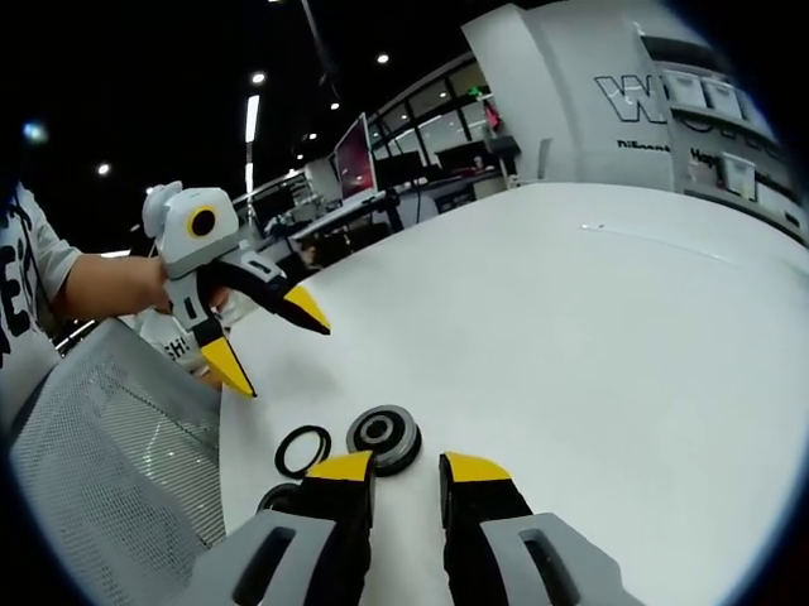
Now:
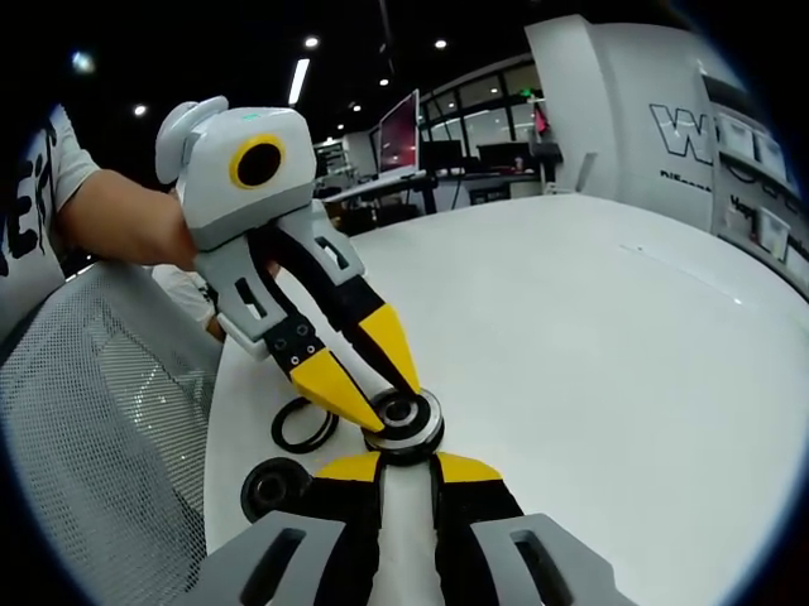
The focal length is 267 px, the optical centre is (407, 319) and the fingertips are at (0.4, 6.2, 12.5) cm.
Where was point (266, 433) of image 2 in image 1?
[270, 465]
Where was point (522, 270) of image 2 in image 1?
[486, 273]
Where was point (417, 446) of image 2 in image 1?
[396, 458]
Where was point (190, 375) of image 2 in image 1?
[195, 424]
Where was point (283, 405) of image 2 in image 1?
[283, 439]
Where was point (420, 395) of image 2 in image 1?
[395, 412]
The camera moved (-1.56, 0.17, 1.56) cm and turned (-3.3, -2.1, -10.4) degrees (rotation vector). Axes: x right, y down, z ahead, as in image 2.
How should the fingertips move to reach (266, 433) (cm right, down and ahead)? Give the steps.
Match in image 1: (270, 465)
Lens distortion: too large to triangulate
Depth by eye ≈ 14.8 cm
Right of the camera ≈ -9.4 cm
Down from the camera ≈ 7.6 cm
Offset = (right, down, depth) - fingertips = (-9.4, 7.6, 14.8) - (0.4, 6.2, 12.5) = (-9.8, 1.4, 2.3) cm
Is that point where the fingertips would close? no
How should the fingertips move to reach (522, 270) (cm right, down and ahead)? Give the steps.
Match in image 1: (486, 273)
Lens distortion: too large to triangulate
Depth by eye ≈ 28.2 cm
Right of the camera ≈ 13.1 cm
Down from the camera ≈ -5.6 cm
Offset = (right, down, depth) - fingertips = (13.1, -5.6, 28.2) - (0.4, 6.2, 12.5) = (12.7, -11.8, 15.7) cm
Is that point where the fingertips would close? no
